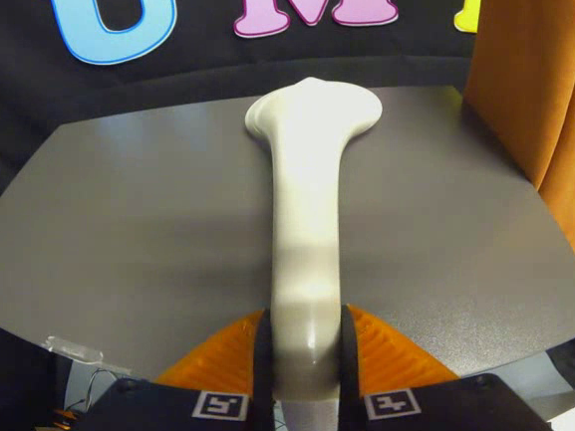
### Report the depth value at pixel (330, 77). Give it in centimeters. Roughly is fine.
64 cm

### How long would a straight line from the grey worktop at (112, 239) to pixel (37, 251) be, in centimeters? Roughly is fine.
8 cm

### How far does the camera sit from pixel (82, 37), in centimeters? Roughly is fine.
49 cm

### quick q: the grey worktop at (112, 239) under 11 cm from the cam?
no

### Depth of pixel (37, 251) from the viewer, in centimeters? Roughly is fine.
21 cm

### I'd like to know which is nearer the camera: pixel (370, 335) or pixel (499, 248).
pixel (370, 335)

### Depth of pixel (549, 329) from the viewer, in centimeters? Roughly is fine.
13 cm

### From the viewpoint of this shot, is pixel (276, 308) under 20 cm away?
yes

